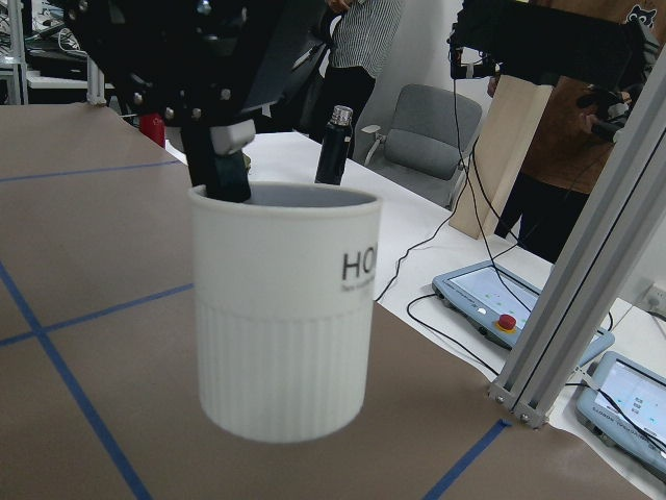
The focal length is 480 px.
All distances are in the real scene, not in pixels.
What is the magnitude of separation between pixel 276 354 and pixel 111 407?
13.21 inches

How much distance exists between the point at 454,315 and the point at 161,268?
0.536m

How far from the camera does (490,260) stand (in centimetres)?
108.5

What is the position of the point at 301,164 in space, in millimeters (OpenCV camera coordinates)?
(-100, -256, 1461)

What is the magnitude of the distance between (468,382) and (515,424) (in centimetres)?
7.1

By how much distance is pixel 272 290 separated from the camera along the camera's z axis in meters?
0.204

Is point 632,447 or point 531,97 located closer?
point 632,447

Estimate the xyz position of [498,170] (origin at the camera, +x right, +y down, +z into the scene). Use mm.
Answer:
(402, -190, 1174)

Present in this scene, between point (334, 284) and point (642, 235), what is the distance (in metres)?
0.357

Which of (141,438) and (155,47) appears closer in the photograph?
(155,47)

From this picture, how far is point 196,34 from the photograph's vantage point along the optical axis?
0.223 m

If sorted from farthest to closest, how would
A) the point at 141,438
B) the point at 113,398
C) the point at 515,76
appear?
the point at 515,76
the point at 113,398
the point at 141,438

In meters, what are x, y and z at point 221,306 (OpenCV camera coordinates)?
(-0.050, 0.026, 0.214)

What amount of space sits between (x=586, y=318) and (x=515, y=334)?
36.6cm

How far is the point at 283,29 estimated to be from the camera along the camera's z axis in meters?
0.205

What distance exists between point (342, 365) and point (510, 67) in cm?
106.0

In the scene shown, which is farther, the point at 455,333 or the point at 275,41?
the point at 455,333

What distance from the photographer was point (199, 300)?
0.225m

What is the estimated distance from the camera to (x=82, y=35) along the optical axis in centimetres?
24.3

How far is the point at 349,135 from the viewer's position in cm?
123.4

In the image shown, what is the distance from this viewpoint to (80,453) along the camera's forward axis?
1.373ft

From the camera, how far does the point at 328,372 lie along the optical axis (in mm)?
219

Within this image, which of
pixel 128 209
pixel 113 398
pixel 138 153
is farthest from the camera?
pixel 138 153
